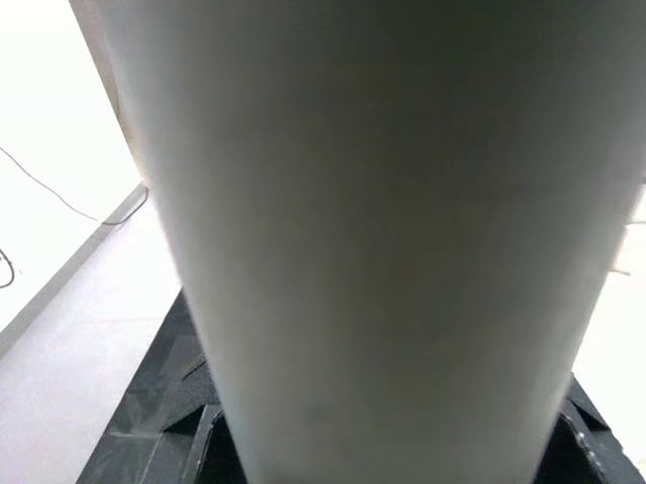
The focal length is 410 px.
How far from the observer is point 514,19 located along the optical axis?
0.110ft

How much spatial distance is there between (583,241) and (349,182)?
0.026 meters

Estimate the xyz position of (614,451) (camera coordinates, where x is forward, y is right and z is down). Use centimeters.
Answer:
(6.3, 4.5, 3.3)

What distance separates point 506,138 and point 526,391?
0.105 feet

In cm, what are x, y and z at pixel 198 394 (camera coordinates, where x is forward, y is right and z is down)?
(7.1, -2.2, 2.7)

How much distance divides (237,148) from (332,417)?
0.110ft

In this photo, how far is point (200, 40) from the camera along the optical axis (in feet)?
0.115

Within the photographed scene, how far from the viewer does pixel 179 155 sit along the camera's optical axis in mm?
40

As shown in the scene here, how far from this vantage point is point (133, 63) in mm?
38

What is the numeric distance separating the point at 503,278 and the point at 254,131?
0.028m

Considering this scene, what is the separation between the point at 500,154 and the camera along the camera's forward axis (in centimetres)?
3.6

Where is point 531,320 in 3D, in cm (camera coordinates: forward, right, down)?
(4.4, 2.2, 0.9)

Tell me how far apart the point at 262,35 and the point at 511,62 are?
0.070 ft

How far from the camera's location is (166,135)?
40 millimetres

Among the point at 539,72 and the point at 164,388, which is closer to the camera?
the point at 539,72

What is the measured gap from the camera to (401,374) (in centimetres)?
4.5

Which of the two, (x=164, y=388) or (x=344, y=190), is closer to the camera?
(x=344, y=190)

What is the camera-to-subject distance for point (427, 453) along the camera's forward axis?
5.2 cm

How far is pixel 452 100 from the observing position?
0.035 metres

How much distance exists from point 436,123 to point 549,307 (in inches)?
0.96

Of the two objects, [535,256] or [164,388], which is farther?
[164,388]
